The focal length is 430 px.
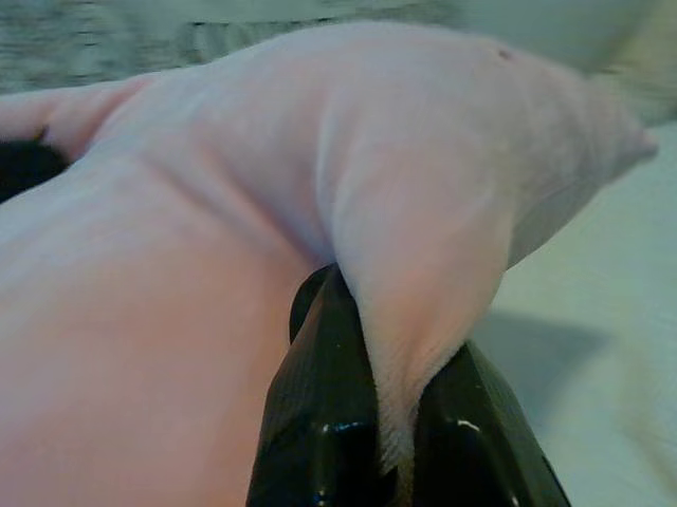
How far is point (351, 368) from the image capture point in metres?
0.059

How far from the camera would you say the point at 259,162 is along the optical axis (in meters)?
0.116

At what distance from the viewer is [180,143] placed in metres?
0.130

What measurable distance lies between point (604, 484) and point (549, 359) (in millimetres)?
112

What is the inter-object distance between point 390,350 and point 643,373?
0.386m

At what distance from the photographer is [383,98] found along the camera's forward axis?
0.340ft

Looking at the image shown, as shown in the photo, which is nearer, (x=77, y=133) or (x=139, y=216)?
(x=139, y=216)

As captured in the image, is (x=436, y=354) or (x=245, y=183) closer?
(x=436, y=354)

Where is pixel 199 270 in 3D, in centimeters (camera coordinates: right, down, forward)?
(-3.4, 0.5, 10.4)

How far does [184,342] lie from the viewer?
0.091 metres

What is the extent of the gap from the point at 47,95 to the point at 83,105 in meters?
0.021

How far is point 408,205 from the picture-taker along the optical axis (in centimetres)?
7.7

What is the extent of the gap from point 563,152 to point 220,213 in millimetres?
108

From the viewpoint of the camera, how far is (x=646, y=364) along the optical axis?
0.357 metres

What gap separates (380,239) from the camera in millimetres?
72

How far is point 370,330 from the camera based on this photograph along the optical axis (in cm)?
6.4

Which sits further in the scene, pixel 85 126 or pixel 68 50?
pixel 68 50

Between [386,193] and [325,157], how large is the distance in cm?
2.5

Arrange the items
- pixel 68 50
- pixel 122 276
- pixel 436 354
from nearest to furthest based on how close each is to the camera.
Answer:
pixel 436 354 → pixel 122 276 → pixel 68 50

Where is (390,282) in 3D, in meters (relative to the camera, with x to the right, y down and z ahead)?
(0.008, 0.005, 0.067)

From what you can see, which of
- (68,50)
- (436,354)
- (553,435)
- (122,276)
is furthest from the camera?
(68,50)

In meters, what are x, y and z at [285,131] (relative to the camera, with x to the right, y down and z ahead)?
(-0.014, -0.031, 0.114)

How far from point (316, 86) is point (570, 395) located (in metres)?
0.331
